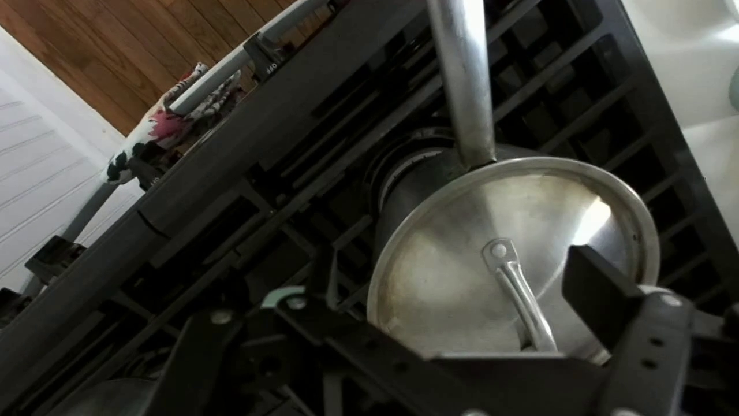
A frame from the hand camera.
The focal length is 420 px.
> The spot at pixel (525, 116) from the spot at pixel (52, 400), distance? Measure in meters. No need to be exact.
0.52 meters
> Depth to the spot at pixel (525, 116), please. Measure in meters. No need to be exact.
0.38 meters
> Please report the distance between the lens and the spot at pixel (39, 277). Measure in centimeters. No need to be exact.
43 centimeters
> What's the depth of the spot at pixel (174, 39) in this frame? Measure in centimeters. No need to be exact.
114 centimeters
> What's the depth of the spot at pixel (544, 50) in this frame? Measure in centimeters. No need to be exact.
35 centimeters
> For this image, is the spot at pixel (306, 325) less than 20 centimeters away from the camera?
Yes
